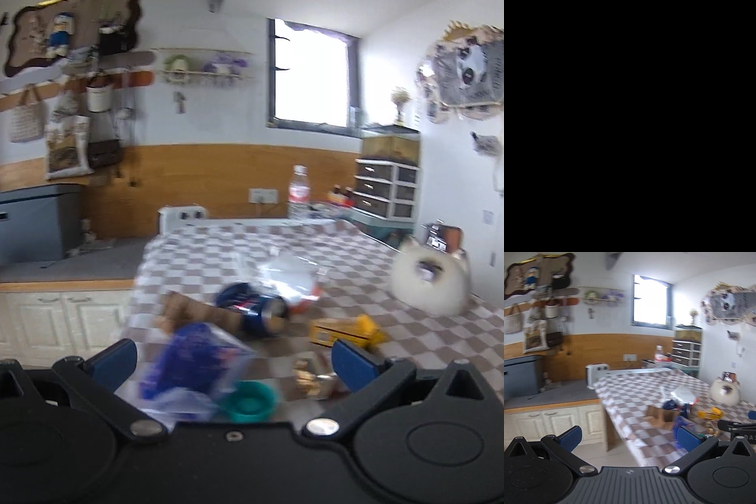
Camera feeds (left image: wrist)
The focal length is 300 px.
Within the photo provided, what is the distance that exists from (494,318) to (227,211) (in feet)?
4.954

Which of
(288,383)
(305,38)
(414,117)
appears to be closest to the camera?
(288,383)

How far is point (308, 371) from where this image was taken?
0.293m

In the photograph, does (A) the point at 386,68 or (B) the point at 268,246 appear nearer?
(B) the point at 268,246

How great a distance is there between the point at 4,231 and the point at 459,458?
5.670 feet

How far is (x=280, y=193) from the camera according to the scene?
178.9 cm

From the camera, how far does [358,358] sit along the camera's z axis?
106 mm

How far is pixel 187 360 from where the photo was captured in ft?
0.843

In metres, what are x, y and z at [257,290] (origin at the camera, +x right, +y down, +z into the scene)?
(0.009, 0.056, 0.442)

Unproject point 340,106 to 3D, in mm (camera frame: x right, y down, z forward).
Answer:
(609, -990, 1816)

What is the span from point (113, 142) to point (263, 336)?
1.512 meters

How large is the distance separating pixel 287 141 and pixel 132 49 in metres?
1.103

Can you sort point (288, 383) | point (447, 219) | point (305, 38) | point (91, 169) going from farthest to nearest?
point (305, 38) → point (91, 169) → point (447, 219) → point (288, 383)

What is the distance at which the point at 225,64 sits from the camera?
1.473 m

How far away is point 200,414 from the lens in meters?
0.206

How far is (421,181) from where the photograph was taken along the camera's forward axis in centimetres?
134.3

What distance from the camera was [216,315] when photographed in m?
0.376

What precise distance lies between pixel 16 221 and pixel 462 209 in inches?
82.94

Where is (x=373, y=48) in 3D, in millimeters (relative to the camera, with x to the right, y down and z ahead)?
(810, -1345, 1529)

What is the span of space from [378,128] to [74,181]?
170.1 cm

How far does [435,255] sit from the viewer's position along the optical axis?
0.456 m

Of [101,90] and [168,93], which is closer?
[101,90]

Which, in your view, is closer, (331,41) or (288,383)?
(288,383)
